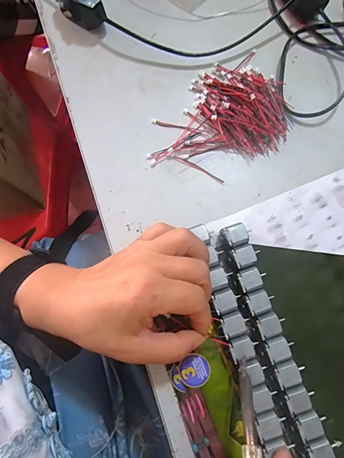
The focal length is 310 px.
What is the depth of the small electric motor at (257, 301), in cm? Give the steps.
Edges: (254, 292), (263, 313)
Actual span ~ 1.9 cm
Span in the image = sqrt((263 - 254)**2 + (313 - 292)**2) = 23 px
Depth = focal length * actual span / span in the image = 310 * 1.9 / 23 = 25.6 cm
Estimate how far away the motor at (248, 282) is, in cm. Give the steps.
Edges: (229, 285), (260, 274)
Actual span ~ 2.8 cm
Span in the image = sqrt((260 - 229)**2 + (285 - 274)**2) = 33 px
Depth = focal length * actual span / span in the image = 310 * 2.8 / 33 = 26.3 cm
